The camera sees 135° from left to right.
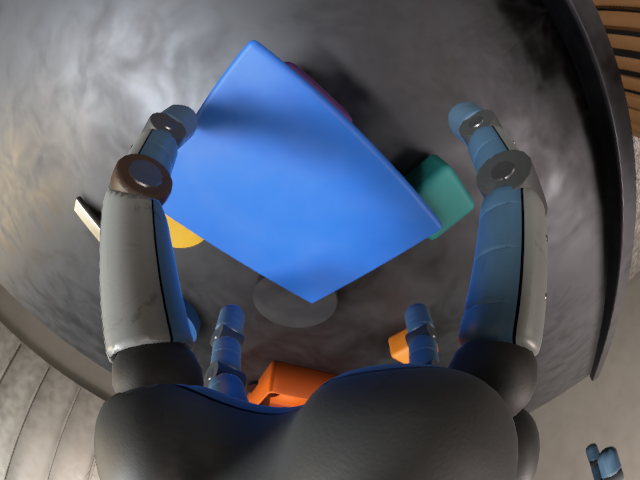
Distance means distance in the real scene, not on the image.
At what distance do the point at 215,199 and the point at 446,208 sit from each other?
0.17 m

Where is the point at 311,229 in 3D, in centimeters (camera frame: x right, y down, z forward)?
(-0.6, -0.8, 19.7)

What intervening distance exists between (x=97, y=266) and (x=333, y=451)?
391 mm

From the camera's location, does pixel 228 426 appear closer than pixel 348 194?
Yes

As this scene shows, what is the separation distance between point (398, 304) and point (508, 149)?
25.1 centimetres

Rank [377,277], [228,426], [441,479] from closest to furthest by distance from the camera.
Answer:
[441,479]
[228,426]
[377,277]

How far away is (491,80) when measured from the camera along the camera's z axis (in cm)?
16.0

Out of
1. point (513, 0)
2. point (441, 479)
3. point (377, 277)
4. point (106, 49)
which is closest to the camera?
point (441, 479)

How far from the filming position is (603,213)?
8.76 inches

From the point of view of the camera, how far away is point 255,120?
0.14 metres

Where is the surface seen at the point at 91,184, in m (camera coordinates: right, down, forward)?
(-0.241, -0.058, 0.211)

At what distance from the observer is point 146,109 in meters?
0.17

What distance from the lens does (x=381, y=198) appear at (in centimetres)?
17.5

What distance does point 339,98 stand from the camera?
17.8 centimetres

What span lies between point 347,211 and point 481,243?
0.12 meters

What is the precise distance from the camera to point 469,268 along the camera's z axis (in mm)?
271

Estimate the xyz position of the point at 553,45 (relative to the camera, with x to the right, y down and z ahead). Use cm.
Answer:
(20.5, -17.1, 12.9)

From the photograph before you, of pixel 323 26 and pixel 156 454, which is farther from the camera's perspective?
pixel 323 26

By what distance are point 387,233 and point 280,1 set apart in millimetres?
187

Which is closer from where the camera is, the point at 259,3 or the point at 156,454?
the point at 156,454

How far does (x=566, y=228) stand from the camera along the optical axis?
0.782 feet

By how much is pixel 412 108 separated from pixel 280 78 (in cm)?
10.8

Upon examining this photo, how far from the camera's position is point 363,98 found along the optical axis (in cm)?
17.8
